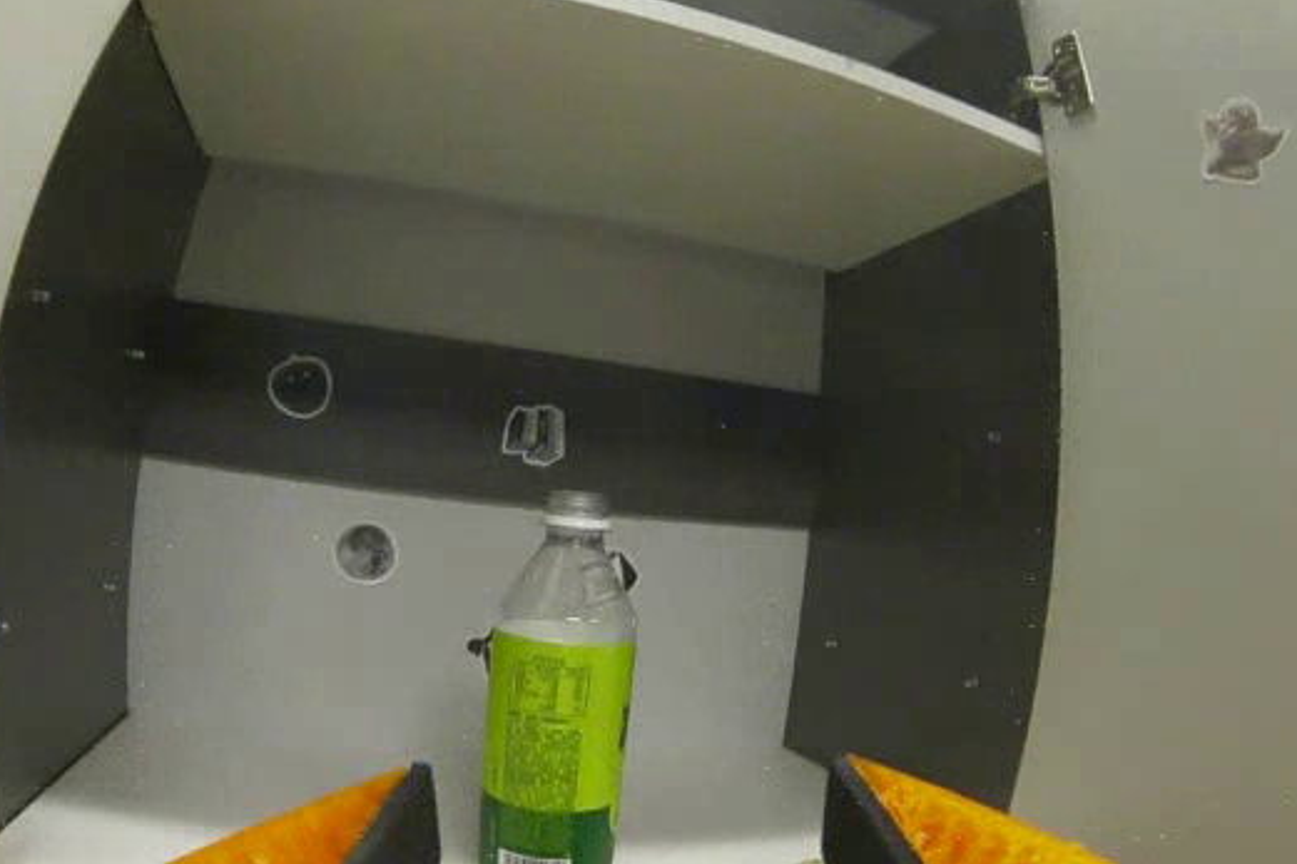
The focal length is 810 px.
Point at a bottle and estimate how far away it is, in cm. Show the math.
Pixel: (558, 641)
Endpoints: (488, 686), (628, 695)
Size in pixels = sqrt((628 - 488)**2 + (695 - 686)**2) = 140 px
True size ~ 5.3 cm
Depth = focal length * true size / size in pixels = 810 * 5.3 / 140 = 30.7 cm
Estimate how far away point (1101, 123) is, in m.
0.34
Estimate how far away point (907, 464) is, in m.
0.48
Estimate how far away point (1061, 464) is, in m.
0.35
